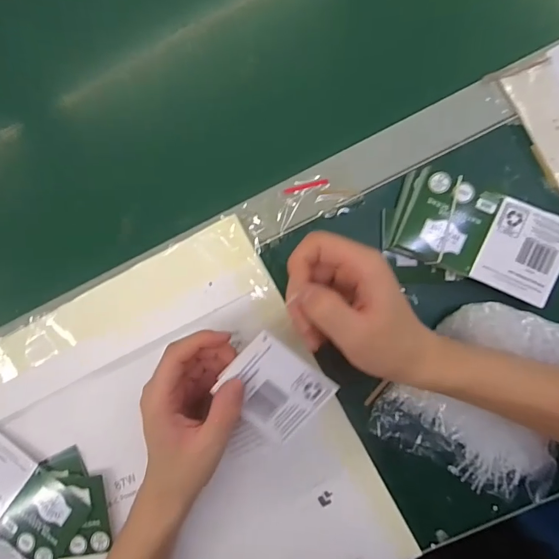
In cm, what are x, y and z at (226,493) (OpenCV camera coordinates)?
(-4.8, 19.1, 36.7)

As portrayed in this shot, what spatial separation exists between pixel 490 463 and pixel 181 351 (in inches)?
10.15

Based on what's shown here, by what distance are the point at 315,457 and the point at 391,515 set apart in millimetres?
81

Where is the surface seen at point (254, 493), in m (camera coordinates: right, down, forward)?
(-0.023, 0.191, 0.368)

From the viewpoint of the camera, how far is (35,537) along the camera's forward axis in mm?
352

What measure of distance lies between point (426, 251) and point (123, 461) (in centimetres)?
32.2

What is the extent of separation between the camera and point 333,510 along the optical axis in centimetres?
36.2

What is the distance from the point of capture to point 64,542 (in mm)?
353

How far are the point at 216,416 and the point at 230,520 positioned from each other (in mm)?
140

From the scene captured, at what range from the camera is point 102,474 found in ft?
1.20

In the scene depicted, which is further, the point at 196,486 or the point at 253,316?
the point at 253,316

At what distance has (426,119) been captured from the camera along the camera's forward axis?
0.37 meters

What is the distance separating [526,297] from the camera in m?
0.35

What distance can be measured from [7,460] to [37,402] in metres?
0.06

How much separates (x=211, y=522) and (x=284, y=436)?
0.438 feet

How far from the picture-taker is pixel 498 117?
0.36 meters

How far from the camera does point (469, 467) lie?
342mm

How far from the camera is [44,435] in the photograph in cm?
36.4

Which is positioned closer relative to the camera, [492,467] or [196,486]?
[196,486]

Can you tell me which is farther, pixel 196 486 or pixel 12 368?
pixel 12 368

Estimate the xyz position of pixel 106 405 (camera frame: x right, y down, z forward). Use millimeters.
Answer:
(-157, 114, 365)
